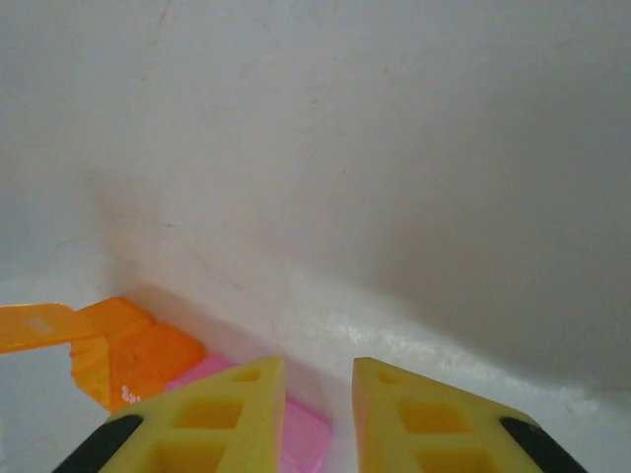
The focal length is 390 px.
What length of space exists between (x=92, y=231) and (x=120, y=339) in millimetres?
53

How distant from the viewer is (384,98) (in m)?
0.095

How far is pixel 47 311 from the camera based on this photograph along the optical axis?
0.451 ft

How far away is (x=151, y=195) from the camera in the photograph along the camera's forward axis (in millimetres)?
146

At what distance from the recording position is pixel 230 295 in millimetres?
138

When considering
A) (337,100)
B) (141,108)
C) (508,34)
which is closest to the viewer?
(508,34)

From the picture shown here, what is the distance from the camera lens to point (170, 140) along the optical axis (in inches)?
5.28

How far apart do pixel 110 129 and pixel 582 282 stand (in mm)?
159

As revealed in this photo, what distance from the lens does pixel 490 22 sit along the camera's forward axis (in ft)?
0.265

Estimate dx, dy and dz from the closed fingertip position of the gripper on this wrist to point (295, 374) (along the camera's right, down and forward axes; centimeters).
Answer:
(-0.8, 1.4, 3.8)

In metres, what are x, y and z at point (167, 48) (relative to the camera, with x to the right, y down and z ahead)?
(-0.048, -0.061, 0.125)

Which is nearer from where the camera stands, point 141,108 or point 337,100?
point 337,100

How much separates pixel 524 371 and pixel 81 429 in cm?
24.5

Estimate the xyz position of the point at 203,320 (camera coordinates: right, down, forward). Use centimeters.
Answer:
(-4.2, 3.2, 14.9)

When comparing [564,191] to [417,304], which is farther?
[417,304]

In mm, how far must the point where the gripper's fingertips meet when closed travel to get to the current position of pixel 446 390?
32

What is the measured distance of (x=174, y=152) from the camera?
13.5cm

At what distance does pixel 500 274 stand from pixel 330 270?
0.150 feet

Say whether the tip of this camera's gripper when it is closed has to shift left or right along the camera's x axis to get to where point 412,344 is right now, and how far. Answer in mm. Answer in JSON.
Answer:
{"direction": "right", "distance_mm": 26}

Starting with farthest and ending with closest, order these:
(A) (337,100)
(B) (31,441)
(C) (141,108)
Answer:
(B) (31,441)
(C) (141,108)
(A) (337,100)

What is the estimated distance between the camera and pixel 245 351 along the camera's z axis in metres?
0.142

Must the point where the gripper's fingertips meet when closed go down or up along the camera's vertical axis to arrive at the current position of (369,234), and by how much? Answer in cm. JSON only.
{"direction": "up", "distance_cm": 3.4}

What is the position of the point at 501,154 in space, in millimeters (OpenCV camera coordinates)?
(42, -18, 86)

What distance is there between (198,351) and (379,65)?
0.121 m

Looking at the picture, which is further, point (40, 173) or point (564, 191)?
point (40, 173)

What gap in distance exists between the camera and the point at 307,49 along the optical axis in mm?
102

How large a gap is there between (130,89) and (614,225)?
0.149 m
